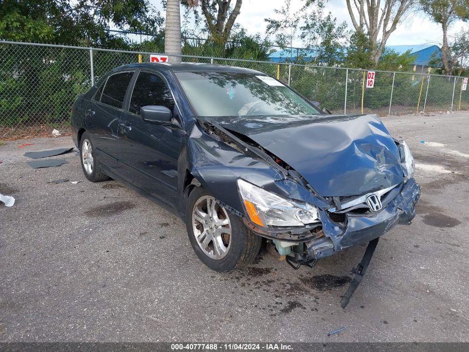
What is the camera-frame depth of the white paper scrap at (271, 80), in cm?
479.3
